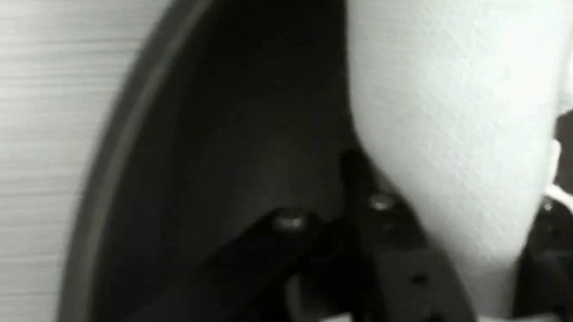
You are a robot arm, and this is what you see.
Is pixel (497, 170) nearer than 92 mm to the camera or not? No.
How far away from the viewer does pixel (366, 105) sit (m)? 0.130
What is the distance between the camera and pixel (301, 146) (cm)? 19.1
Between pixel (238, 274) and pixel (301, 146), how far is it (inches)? 3.5
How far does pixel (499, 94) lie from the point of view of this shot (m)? 0.117
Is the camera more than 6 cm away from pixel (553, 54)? Yes.
